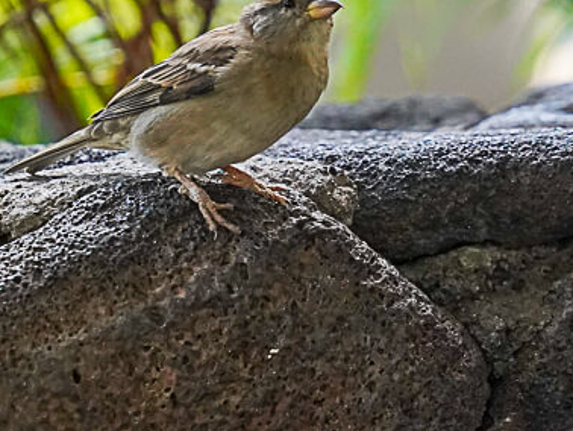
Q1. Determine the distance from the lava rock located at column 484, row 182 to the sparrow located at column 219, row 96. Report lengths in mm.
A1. A string stretched from the lava rock located at column 484, row 182 to the sparrow located at column 219, row 96 would measure 119 mm.

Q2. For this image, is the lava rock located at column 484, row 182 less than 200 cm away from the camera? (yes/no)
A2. yes

